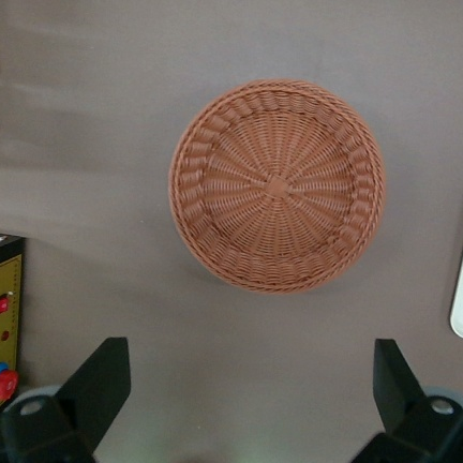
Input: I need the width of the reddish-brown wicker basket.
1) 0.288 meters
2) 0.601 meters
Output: 1
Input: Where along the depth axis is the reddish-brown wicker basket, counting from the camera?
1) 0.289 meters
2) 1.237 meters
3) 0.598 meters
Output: 3
